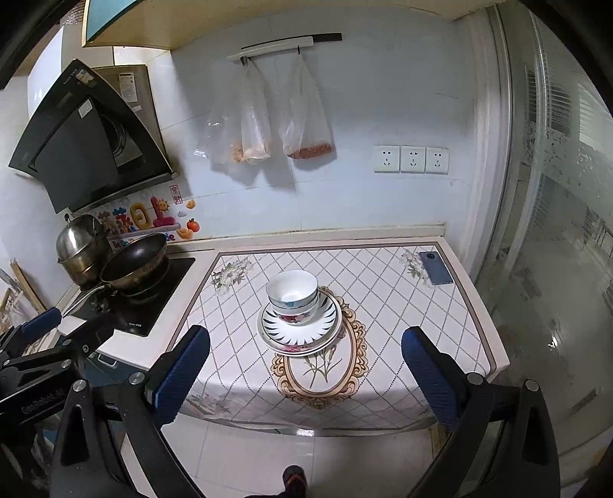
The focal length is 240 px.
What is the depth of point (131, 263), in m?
0.79
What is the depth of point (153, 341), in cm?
56.7
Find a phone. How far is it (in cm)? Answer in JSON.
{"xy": [439, 275], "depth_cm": 65.1}
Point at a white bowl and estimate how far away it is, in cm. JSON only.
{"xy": [290, 289], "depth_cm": 56.4}
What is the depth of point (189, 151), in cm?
69.3
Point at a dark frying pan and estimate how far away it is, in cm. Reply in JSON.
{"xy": [118, 272], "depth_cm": 72.8}
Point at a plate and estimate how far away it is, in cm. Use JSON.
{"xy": [318, 325], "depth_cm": 54.5}
